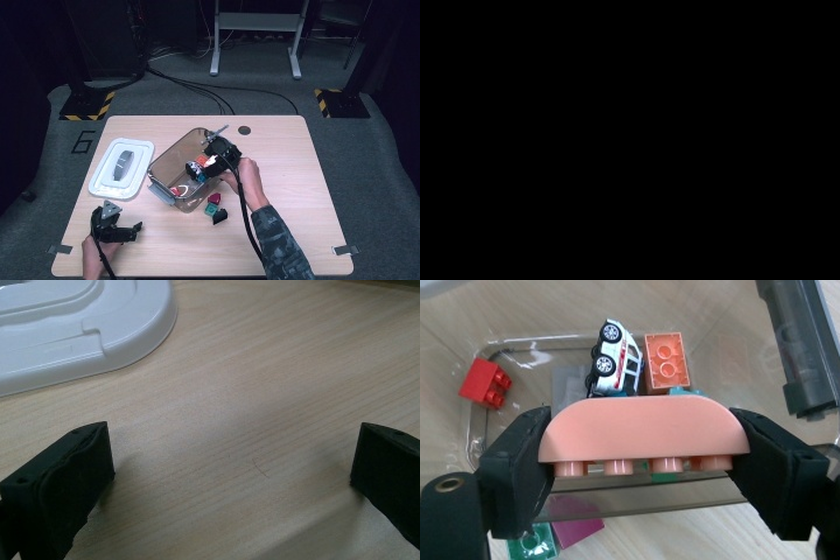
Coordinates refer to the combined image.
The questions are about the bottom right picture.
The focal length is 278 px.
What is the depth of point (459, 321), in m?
0.257
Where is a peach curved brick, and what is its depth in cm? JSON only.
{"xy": [641, 425], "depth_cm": 7.4}
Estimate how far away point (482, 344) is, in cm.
25.1
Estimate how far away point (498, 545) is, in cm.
20.7
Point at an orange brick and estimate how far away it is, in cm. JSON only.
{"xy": [667, 363], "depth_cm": 23.1}
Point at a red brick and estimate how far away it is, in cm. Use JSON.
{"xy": [485, 382], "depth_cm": 20.7}
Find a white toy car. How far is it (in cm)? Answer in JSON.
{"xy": [616, 360], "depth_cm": 20.7}
